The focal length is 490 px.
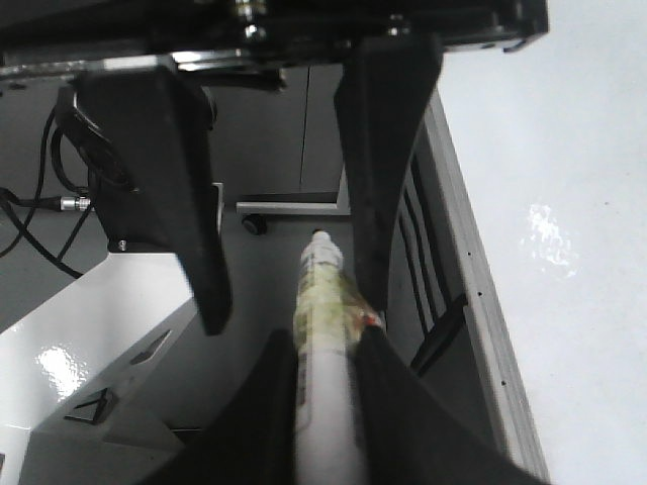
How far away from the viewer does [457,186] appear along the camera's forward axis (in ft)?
1.315

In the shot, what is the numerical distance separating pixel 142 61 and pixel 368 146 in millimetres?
56

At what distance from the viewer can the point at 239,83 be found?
0.485 feet

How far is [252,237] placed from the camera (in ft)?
4.748

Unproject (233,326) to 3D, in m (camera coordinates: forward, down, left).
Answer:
(1.276, 0.244, 0.243)

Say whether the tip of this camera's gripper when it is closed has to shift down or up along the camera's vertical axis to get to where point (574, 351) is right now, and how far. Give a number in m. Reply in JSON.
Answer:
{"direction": "down", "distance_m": 0.039}

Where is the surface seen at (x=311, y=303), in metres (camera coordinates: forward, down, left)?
(0.124, 0.018, 0.004)

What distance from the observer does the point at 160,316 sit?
439 millimetres

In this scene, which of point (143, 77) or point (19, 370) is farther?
point (19, 370)

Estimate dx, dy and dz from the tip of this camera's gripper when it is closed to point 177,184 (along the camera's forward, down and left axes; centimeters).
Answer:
(0.2, -4.3, 3.7)

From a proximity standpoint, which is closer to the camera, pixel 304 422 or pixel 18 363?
pixel 304 422

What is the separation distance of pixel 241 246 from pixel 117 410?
93.5 centimetres

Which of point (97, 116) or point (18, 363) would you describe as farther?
point (18, 363)

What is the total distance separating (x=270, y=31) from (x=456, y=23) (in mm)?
46

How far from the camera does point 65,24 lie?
0.118 m

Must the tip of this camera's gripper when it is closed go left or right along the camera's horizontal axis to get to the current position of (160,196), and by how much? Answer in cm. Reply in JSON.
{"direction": "left", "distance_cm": 4.1}

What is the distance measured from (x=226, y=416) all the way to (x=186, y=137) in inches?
2.62

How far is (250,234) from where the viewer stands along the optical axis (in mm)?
1455

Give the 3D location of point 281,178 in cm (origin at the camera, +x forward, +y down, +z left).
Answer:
(139.8, -15.2, 13.0)

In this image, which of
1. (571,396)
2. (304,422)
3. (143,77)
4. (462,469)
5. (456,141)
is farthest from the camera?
(456,141)

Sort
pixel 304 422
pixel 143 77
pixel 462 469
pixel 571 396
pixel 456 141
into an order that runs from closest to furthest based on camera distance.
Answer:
pixel 462 469
pixel 304 422
pixel 143 77
pixel 571 396
pixel 456 141

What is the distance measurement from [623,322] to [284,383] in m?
0.265

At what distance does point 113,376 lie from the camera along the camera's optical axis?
0.456 meters

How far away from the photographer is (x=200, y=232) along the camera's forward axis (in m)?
0.124

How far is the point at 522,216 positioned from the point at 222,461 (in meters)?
0.329

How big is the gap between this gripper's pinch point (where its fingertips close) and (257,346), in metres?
1.171

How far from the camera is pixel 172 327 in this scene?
0.457 meters
